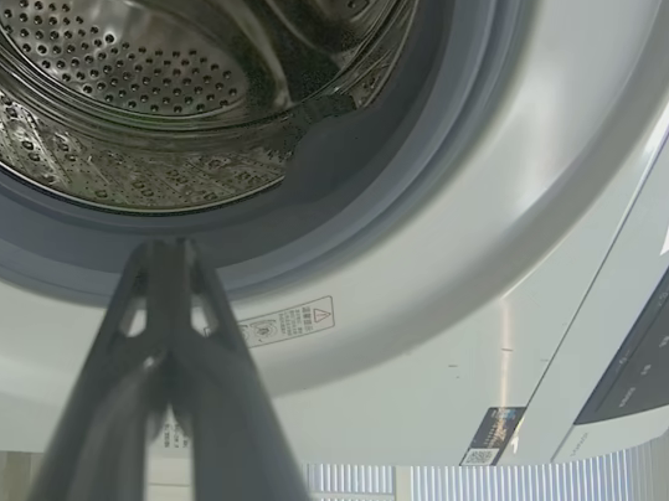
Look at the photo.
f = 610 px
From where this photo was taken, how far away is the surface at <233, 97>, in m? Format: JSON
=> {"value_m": 0.713}
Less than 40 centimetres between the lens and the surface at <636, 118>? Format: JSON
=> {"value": true}
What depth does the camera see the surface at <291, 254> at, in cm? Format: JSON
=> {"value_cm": 35.1}
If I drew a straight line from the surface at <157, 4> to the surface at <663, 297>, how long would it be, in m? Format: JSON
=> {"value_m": 0.519}
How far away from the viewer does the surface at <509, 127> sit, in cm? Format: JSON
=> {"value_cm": 32.5}
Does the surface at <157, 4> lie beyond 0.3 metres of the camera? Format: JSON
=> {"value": true}
